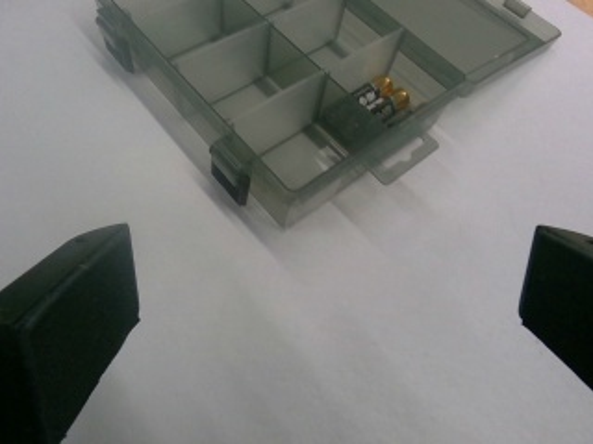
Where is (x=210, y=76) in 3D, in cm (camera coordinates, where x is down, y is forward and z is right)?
(-8.2, 22.7, -4.9)

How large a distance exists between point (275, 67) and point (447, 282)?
16.1 centimetres

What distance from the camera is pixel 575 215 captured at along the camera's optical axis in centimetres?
24.1

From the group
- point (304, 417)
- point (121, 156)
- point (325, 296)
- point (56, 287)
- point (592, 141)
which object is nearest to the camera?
point (56, 287)

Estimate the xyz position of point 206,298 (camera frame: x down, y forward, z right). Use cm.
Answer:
(3.7, 19.4, -4.3)

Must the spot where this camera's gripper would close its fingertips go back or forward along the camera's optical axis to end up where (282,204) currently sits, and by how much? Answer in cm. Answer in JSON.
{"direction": "forward", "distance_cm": 7.4}

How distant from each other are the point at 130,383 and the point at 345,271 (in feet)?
0.370

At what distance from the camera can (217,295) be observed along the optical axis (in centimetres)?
19.5

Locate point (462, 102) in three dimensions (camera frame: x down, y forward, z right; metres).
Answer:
(-0.080, 0.272, 0.111)

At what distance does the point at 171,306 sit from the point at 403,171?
5.07 inches

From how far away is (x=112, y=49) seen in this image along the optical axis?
9.56 inches

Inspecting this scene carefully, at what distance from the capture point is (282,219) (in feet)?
0.666

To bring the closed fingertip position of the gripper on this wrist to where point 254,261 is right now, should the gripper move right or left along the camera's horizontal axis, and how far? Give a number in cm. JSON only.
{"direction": "left", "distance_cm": 2.8}

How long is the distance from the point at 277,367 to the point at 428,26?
10.49 inches

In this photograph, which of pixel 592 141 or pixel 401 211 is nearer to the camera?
pixel 401 211

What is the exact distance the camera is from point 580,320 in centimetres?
7.9

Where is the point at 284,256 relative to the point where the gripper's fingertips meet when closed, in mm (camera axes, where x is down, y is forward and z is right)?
(11, 96, -13)

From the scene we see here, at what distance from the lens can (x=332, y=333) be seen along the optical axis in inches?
7.61

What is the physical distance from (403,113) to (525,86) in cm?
10.6

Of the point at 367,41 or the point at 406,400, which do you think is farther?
the point at 367,41

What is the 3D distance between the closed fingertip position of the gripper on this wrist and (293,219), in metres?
0.093

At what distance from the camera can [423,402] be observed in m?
0.184

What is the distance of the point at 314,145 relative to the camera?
0.241 m

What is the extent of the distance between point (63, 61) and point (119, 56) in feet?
0.133

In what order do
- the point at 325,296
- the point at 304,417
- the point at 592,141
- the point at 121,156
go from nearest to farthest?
the point at 304,417
the point at 325,296
the point at 121,156
the point at 592,141

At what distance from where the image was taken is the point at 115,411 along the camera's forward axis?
167 millimetres

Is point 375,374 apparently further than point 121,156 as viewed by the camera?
No
